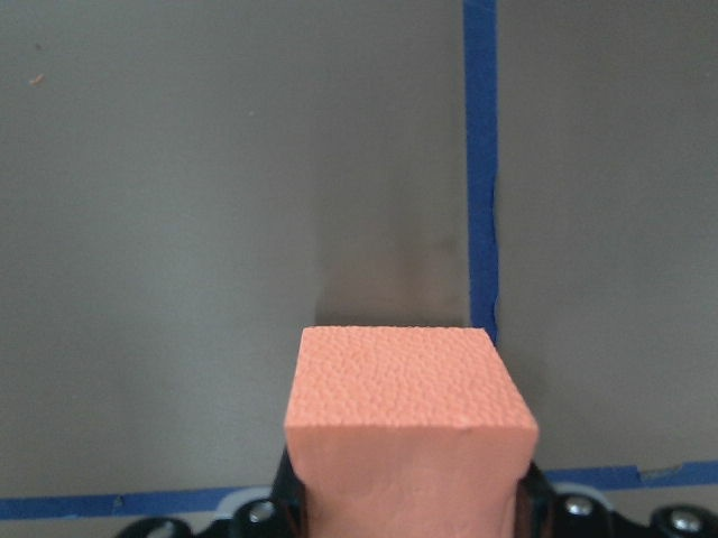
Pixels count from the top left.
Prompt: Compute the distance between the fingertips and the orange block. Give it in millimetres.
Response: about 48 mm

